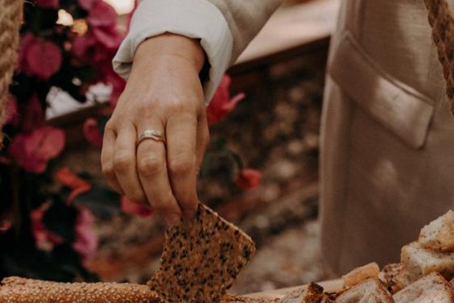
grip width for the pink flower at pixel x=37, y=148	0.04 m
farther from viewpoint the seeded cracker at pixel x=200, y=263 vs the pink flower at pixel x=37, y=148	The pink flower
distance between the seeded cracker at pixel x=200, y=263 and the coat pocket at pixel x=381, y=93	0.35 m
the pink flower at pixel x=37, y=148 real-world length	0.06 m
the coat pocket distance to camera	1.37 m
